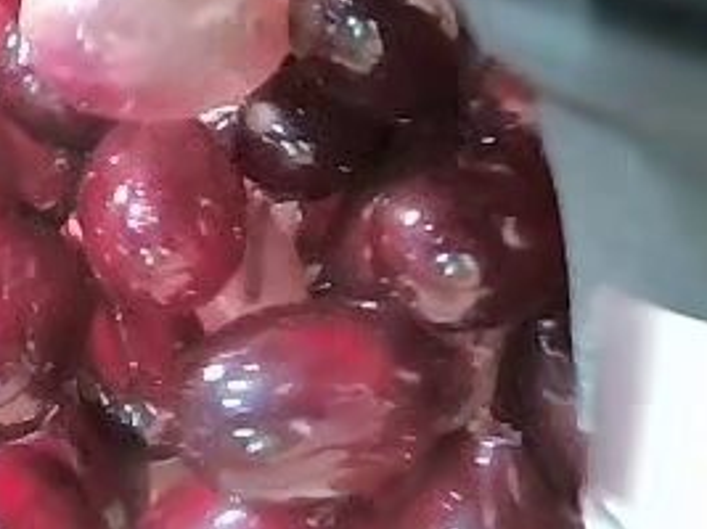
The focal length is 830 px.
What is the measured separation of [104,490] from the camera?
0.119 meters

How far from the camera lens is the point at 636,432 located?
0.077 m

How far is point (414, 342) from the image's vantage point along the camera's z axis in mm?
103

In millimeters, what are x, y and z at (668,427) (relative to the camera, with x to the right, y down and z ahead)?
(25, 13, 74)

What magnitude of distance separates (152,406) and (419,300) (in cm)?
4.0

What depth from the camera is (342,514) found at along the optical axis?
0.117m

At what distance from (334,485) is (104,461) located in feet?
0.122

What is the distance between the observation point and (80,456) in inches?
4.56

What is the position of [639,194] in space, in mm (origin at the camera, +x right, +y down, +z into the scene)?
(19, -5, 60)

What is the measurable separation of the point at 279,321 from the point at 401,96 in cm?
3.2

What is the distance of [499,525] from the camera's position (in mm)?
105

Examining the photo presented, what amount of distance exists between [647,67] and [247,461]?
6.8cm

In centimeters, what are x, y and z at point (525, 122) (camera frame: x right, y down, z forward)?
(2.0, -1.7, 10.5)

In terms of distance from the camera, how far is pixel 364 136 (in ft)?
0.356

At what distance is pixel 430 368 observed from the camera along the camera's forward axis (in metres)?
0.103

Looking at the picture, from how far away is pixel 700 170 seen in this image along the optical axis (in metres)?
0.056
